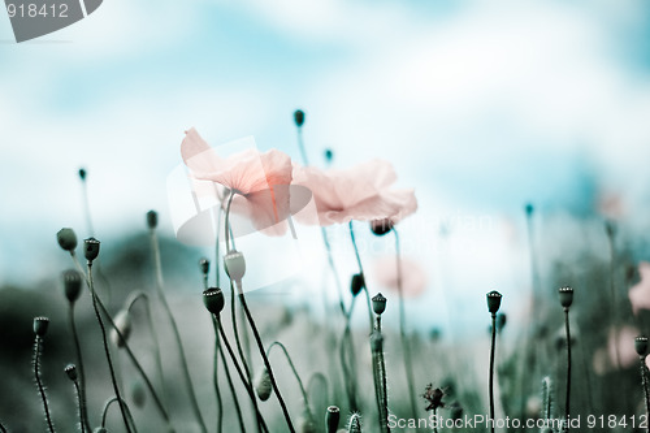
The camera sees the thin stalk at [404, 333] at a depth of 23.7 in.
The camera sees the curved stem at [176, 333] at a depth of 20.7 in.
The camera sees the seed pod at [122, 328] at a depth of 22.2 in.
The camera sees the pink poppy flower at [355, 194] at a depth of 22.5 in.
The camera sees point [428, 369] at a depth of 31.8 in.
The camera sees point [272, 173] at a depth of 19.6 in.
